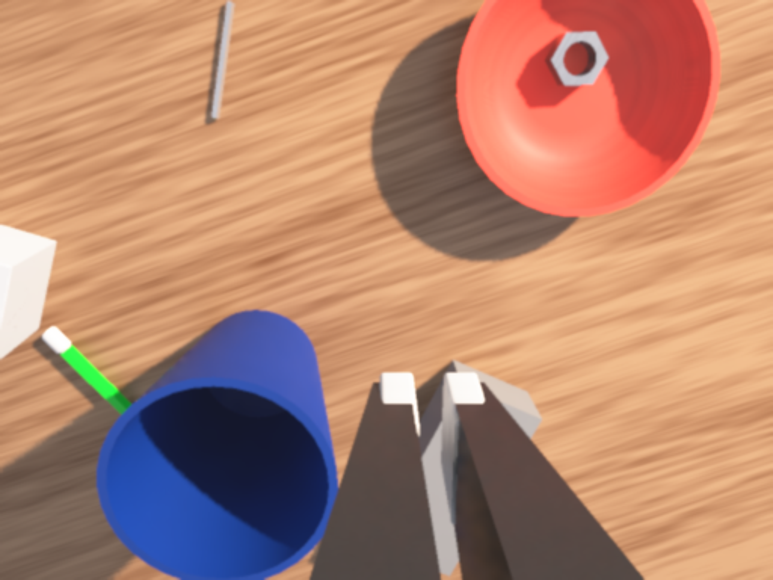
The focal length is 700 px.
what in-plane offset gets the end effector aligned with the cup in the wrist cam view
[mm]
71 left, 90 down
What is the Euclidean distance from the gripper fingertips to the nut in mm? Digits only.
196
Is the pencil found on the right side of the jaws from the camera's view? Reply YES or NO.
NO
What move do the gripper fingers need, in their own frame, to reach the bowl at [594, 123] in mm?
80 right, 41 up, 175 forward
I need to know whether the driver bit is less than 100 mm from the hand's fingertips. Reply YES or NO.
NO
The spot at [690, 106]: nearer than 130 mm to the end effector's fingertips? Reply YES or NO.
NO
